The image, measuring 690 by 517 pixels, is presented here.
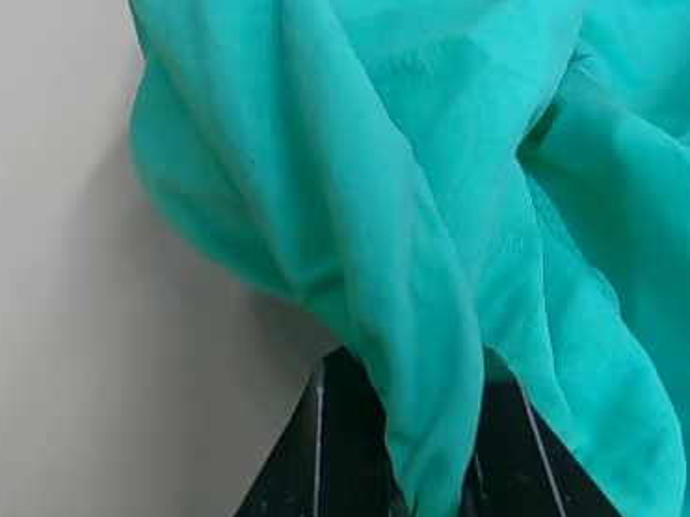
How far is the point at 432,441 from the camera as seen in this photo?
6.3 cm

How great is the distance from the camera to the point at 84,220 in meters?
0.18

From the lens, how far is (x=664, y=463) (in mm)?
93

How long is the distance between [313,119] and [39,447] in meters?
0.10

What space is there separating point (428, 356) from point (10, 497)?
0.11 meters

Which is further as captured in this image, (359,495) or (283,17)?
(283,17)

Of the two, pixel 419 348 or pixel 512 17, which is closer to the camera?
pixel 419 348

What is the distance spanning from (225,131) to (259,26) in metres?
0.01

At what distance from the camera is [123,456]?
0.466ft

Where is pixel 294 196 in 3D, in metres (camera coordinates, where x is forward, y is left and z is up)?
(0.083, 0.006, 0.007)

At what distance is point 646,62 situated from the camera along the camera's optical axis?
172 mm

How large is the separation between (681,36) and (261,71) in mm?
131

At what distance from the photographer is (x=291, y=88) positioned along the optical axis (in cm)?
8.5

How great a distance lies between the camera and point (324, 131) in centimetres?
7.8

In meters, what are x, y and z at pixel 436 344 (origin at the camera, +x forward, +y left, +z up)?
(0.067, -0.008, -0.008)

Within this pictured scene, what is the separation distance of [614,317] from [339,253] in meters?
0.05

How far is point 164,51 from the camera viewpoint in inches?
3.75

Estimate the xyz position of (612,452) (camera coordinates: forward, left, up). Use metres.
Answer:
(0.094, -0.035, -0.025)

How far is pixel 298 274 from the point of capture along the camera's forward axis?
85 mm

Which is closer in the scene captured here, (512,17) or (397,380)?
(397,380)

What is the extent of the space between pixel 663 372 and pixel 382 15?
6.7 cm
